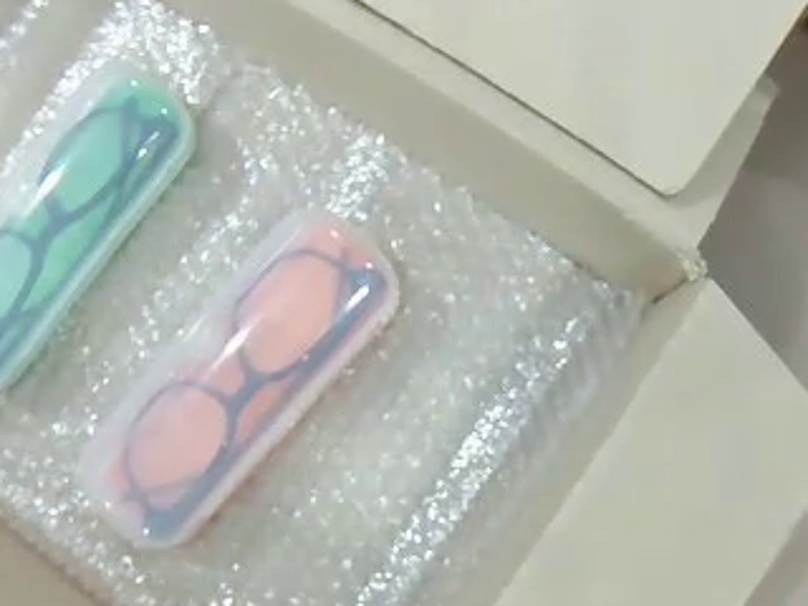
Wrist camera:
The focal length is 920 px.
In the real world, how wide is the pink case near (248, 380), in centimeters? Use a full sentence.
A gripper closing on the pink case near (248, 380) needs an opening of about 6 cm.
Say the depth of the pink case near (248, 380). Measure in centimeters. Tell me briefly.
The depth of the pink case near (248, 380) is 40 cm.
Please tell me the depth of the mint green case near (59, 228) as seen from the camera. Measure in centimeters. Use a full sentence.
Looking through the camera, the mint green case near (59, 228) is about 38 cm away.
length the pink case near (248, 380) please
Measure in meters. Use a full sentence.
The length of the pink case near (248, 380) is about 0.17 m.
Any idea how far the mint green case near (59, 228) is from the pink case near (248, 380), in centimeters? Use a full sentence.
Going straight from the mint green case near (59, 228) to the pink case near (248, 380) covers 11 cm.
